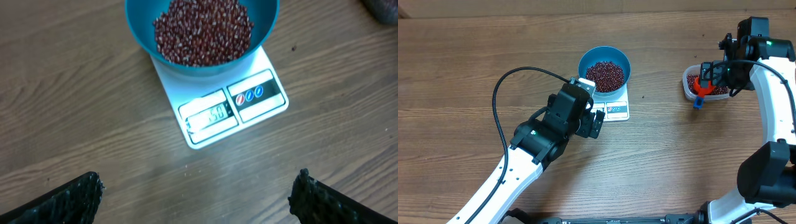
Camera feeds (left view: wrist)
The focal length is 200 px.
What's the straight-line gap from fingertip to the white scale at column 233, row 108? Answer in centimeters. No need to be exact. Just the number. 19
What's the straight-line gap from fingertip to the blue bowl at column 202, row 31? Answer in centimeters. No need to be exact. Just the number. 22
